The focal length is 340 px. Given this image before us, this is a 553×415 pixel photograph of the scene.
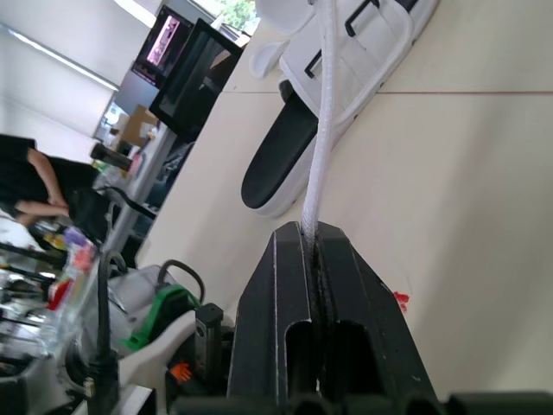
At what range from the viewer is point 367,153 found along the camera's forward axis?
264 millimetres

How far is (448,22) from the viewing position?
24.9 cm

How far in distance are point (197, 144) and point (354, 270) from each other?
638mm

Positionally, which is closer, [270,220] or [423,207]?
[423,207]

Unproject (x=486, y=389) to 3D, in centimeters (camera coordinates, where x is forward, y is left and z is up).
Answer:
(14.1, -8.8, -7.6)

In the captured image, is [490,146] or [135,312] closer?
[490,146]

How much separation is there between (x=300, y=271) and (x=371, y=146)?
0.699 feet

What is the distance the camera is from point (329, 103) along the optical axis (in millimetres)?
83

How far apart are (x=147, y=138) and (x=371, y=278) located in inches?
66.81

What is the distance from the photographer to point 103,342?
0.159 metres

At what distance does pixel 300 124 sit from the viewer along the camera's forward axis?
1.036 ft

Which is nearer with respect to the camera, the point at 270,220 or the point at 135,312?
the point at 135,312

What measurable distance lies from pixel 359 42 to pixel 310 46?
0.048 m

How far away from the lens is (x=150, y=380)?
0.617ft

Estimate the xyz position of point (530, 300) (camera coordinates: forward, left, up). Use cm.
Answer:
(14.1, -10.7, -3.9)

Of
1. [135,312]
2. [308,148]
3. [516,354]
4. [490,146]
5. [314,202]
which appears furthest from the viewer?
[308,148]

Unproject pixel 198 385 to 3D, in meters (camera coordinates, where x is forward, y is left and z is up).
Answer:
(0.185, 0.043, -0.097)

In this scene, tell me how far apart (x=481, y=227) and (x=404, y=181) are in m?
0.062

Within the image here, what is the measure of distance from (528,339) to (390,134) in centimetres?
15.9

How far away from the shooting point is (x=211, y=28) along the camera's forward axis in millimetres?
1256

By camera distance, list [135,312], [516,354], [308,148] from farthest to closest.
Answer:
1. [308,148]
2. [135,312]
3. [516,354]

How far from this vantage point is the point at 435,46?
0.252m

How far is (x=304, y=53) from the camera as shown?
28.9 centimetres
